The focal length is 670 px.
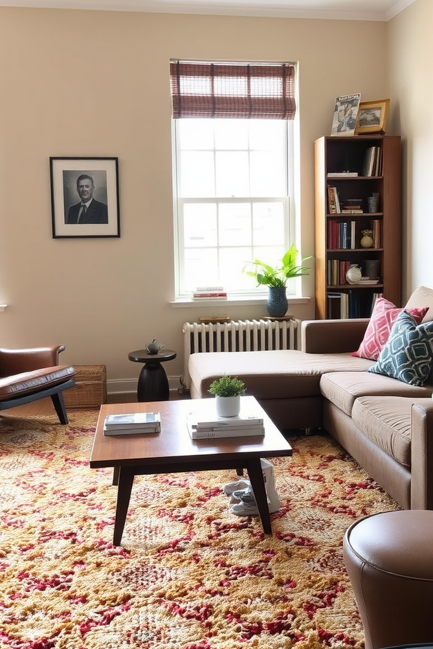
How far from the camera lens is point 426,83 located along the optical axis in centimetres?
472

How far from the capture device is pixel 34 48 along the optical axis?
4.95 metres

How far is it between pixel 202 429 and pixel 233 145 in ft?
10.5

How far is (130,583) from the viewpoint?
7.99 feet

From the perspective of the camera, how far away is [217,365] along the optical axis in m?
4.16

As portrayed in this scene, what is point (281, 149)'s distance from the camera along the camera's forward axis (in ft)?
18.0

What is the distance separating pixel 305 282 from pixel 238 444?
294 cm

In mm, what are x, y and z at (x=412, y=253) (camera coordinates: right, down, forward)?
(1520, -547, 5112)

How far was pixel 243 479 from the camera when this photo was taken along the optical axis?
129 inches

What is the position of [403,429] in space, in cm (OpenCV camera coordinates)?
(79, 44, 283)

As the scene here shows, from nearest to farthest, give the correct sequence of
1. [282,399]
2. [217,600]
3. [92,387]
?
[217,600]
[282,399]
[92,387]

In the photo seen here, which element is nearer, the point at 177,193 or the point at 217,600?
the point at 217,600

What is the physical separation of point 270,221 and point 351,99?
1.16 meters

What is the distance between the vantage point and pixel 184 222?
5417mm

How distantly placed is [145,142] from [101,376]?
185cm

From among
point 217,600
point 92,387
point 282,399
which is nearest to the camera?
point 217,600

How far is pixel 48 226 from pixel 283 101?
6.97 feet

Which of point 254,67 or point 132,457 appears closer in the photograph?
point 132,457

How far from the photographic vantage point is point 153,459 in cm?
262

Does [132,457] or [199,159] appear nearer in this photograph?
[132,457]

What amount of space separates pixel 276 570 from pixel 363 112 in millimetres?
3853

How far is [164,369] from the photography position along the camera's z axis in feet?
17.5

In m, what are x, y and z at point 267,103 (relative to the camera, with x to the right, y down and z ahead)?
(0.41, -1.79, 5.31)
